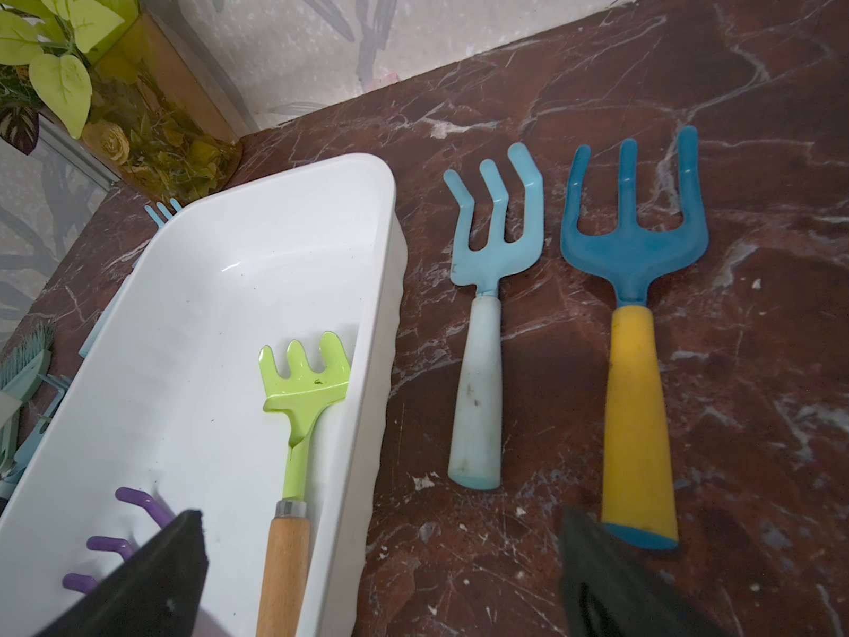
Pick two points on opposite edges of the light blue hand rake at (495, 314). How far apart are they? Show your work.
True size ~ 20.1 cm
Opposite edges: (493, 162), (498, 486)
Size in the image = sqrt((498 - 493)**2 + (486 - 162)**2) = 324 px
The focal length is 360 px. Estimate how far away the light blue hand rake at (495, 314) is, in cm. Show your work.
Depth = focal length * true size / size in the image = 360 * 20.1 / 324 = 22.3 cm
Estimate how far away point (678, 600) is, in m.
0.064
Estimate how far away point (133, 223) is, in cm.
56.0
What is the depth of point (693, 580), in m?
0.144
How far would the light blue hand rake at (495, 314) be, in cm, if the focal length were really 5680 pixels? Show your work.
Depth = focal length * true size / size in the image = 5680 * 20.1 / 324 = 352.4 cm
